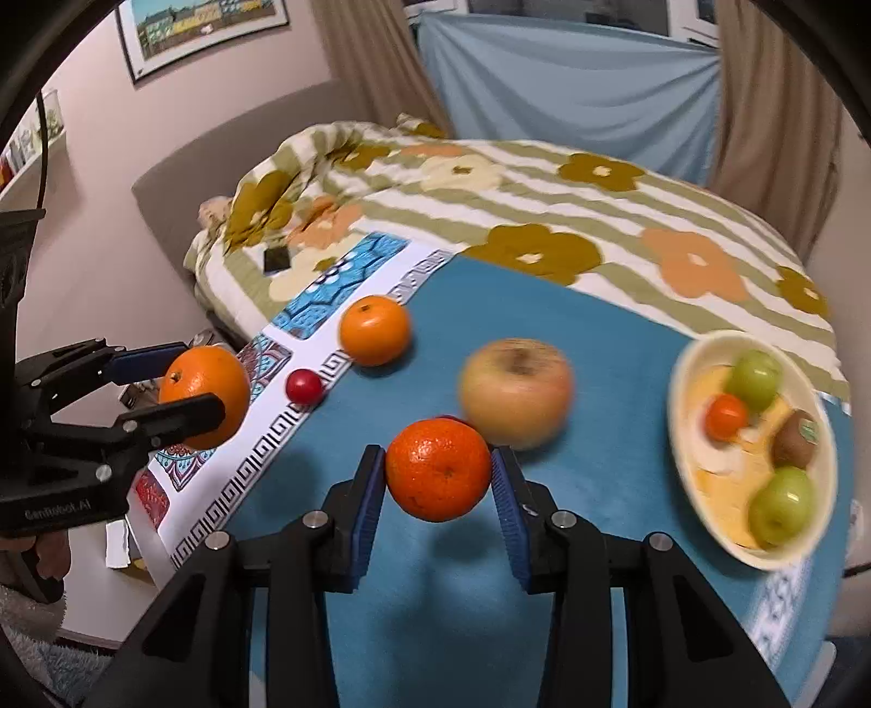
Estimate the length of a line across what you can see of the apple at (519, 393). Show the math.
Physical size ≈ 6.9 cm
Edges: (458, 380), (571, 404)
Apparent size = √((571 − 458)² + (404 − 380)²) = 116 px
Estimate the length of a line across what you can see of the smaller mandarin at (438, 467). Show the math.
Physical size ≈ 3.8 cm
Edges: (433, 417), (444, 521)
Apparent size = √((444 − 433)² + (521 − 417)²) = 105 px
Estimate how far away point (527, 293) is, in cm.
31.4
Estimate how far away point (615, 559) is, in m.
0.063
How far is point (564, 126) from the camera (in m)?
1.076
